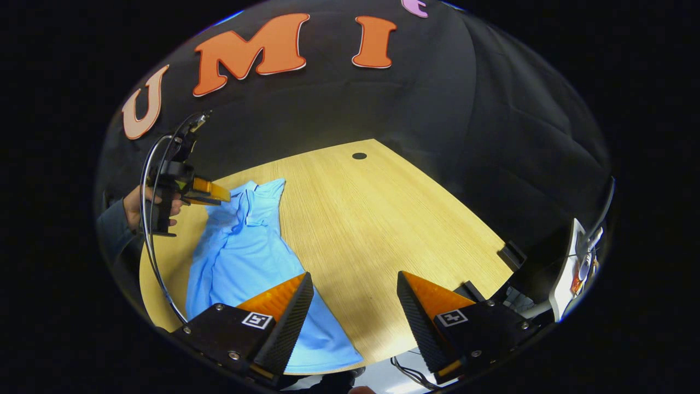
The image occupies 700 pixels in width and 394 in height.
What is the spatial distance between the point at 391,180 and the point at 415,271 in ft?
0.986

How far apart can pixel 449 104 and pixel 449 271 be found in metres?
0.696

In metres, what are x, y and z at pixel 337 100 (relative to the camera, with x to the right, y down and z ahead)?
(-0.050, -0.405, 0.527)

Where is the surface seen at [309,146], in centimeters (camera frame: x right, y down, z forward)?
(-17.2, -25.3, 67.6)

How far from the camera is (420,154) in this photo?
0.774 meters

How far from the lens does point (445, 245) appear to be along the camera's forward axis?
296 millimetres

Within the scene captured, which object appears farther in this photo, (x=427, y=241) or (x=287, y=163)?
(x=287, y=163)

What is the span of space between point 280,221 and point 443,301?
14.74 inches

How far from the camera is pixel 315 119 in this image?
0.571 meters

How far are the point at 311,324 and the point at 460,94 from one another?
899 millimetres

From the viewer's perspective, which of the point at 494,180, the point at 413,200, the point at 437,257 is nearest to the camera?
the point at 437,257

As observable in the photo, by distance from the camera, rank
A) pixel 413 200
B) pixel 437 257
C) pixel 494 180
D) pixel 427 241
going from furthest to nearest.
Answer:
pixel 494 180
pixel 413 200
pixel 427 241
pixel 437 257

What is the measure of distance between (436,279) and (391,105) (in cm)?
70.3

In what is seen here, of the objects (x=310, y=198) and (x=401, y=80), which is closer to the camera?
(x=310, y=198)

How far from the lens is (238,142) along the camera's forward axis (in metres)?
0.512

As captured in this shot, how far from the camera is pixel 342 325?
0.198 metres

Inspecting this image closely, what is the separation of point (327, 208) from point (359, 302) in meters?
0.249

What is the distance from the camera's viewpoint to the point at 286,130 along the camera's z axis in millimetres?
565

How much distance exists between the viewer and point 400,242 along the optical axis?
0.317 meters

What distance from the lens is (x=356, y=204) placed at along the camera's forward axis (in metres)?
0.415

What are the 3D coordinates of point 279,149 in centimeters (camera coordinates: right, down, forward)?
(-28.4, -23.4, 62.5)

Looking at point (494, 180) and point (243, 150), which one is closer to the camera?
point (243, 150)

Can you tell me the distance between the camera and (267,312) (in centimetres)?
7.6
